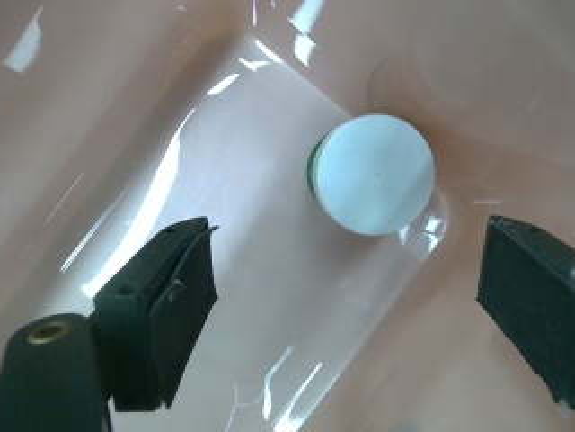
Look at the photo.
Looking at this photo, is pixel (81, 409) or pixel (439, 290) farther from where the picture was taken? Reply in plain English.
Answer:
The more distant is pixel (439, 290).
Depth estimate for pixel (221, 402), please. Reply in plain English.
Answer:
Its depth is about 18.9 centimetres.
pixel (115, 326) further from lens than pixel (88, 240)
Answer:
no
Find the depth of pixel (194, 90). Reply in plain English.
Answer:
Estimated at 17.4 centimetres.
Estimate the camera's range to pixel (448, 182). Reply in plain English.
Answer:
17.9 centimetres.
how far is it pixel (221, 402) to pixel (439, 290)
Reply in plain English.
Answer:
approx 11.7 centimetres
